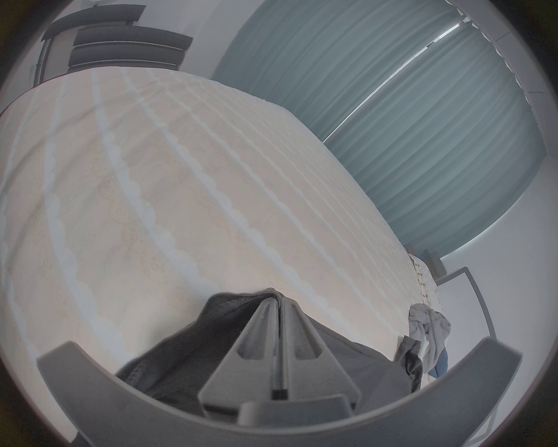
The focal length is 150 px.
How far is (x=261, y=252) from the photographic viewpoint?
15.6 cm

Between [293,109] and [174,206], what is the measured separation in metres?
1.52

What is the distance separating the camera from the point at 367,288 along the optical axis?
0.852 ft

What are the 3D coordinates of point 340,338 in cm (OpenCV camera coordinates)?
(7.2, 13.2, 14.0)

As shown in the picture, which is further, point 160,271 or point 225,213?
point 225,213

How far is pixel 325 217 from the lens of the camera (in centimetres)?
29.7

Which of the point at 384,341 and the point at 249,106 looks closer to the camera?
the point at 384,341

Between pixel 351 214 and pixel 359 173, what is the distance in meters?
1.01

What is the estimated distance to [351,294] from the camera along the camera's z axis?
21.5 centimetres

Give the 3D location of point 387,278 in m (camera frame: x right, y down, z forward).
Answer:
(0.324, 0.163, 0.369)

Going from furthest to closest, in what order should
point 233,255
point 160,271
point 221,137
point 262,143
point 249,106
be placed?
point 249,106
point 262,143
point 221,137
point 233,255
point 160,271

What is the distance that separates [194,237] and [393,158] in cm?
147.0

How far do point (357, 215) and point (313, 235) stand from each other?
0.32 m

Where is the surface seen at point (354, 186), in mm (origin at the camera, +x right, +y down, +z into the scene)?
(430, -208, 777)

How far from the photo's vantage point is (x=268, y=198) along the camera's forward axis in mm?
214

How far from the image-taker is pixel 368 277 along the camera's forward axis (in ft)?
0.94

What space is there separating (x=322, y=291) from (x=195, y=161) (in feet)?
0.75

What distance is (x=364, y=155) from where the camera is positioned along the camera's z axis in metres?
1.12

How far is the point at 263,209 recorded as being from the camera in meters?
0.19

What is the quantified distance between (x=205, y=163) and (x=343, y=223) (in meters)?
0.31

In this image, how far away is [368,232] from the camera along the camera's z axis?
452 mm

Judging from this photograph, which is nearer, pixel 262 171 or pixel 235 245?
pixel 235 245

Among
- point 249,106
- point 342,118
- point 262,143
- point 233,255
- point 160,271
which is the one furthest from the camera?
point 342,118
